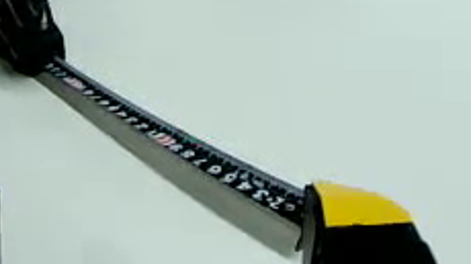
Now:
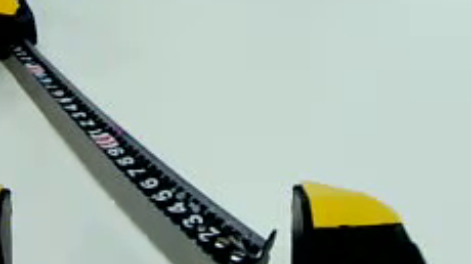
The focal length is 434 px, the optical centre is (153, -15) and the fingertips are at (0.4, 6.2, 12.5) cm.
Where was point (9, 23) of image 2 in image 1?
[36, 41]
